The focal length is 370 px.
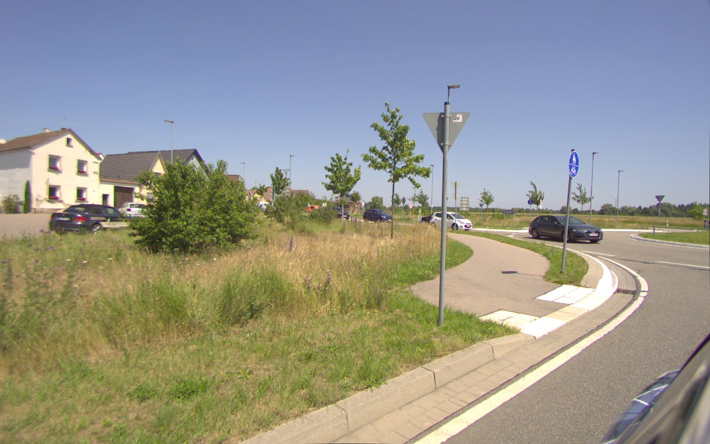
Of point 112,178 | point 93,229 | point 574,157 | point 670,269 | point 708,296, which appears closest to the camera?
point 708,296

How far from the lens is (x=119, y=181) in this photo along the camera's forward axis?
42860 millimetres

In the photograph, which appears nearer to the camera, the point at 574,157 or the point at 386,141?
the point at 574,157

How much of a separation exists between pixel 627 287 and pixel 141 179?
11.4m

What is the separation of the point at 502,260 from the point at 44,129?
47416mm

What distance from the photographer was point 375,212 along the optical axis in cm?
4216

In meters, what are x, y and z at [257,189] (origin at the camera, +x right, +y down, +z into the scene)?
(-15.69, -4.66, 62.42)

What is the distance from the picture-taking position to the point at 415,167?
50.8ft

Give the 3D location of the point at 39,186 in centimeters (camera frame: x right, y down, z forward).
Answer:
(-2813, -270, 3317)

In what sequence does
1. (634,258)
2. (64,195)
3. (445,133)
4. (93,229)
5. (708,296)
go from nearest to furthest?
1. (445,133)
2. (708,296)
3. (634,258)
4. (93,229)
5. (64,195)

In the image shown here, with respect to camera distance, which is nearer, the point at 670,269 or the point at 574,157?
the point at 574,157

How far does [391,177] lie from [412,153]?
1549mm

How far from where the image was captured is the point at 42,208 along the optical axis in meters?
33.5

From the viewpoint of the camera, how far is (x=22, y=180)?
3347cm

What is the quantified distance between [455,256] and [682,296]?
6.01m

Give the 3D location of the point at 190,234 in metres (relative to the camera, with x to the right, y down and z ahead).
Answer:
(-3.81, 0.38, 8.79)

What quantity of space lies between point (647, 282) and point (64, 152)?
146 ft

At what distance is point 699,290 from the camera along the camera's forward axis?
7.24 m

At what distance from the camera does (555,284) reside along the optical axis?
7691 mm

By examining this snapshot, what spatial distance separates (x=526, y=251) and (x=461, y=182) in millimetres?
15652

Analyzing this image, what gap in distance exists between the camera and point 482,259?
1185 centimetres

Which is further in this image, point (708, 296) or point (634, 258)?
point (634, 258)

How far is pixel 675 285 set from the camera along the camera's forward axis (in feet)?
25.2
